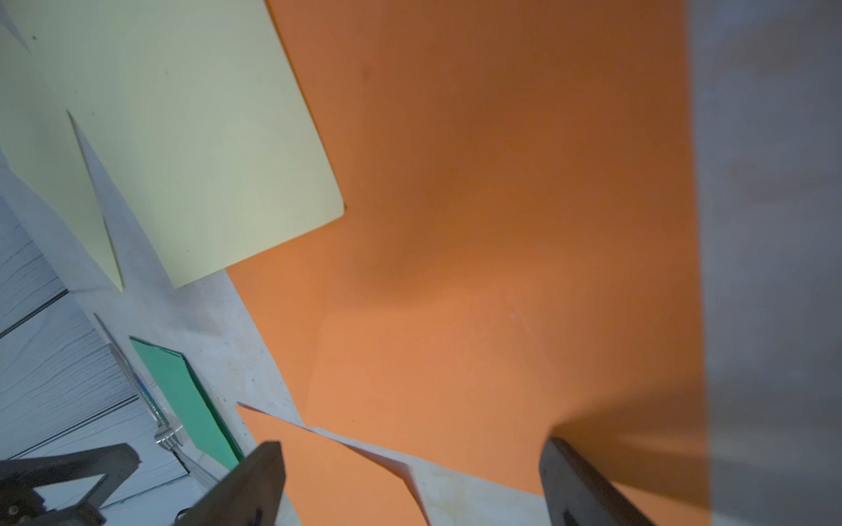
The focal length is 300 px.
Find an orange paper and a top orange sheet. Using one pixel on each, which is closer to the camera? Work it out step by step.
Orange paper: pixel (340, 490), depth ~ 21.1 cm
Top orange sheet: pixel (487, 313), depth ~ 8.5 cm
Comparison: 8.5 < 21.1
Answer: top orange sheet
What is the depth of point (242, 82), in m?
0.096
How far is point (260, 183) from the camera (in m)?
0.113
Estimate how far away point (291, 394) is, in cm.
18.2
